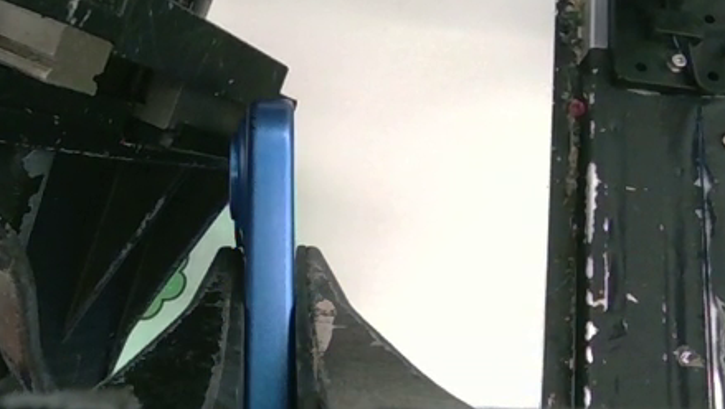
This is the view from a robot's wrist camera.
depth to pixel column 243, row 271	11.4 cm
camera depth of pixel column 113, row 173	14.4 cm
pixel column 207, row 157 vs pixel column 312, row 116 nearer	pixel column 207, row 157
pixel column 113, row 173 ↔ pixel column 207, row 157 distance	2.0 cm
